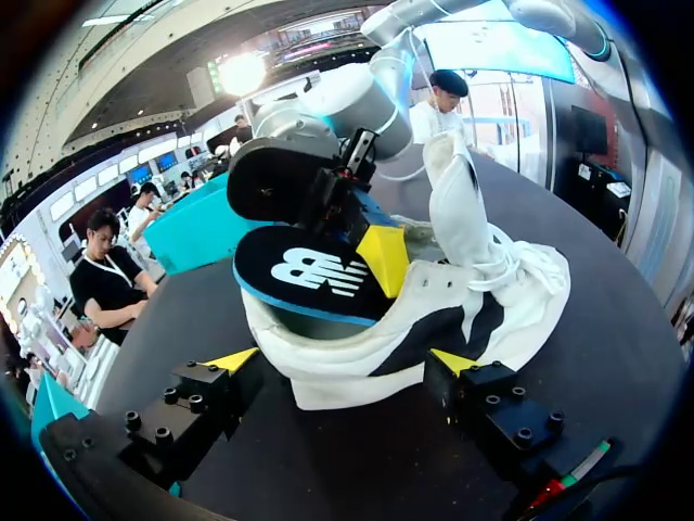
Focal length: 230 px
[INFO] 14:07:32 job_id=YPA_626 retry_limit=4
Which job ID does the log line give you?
YPA_626

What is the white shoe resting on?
The white shoe is resting on a dark table.

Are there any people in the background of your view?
Yes, there are.

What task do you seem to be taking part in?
An insole is being put into, or taken out of, a white shoe.

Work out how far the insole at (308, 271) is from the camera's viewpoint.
About 4.5 inches.

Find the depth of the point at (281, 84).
About 186.5 inches.

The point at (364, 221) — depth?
About 5.2 inches.

